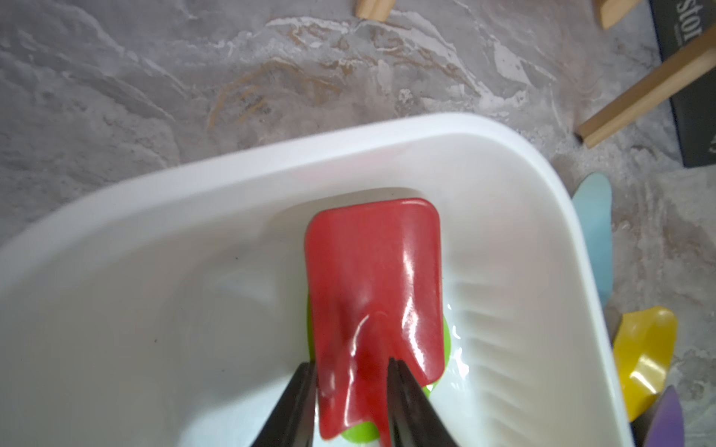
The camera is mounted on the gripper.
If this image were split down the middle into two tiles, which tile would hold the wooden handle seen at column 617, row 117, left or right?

right

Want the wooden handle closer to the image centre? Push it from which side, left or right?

right

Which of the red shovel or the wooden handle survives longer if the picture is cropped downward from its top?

the red shovel

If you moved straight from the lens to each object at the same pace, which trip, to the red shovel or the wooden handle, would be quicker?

the red shovel

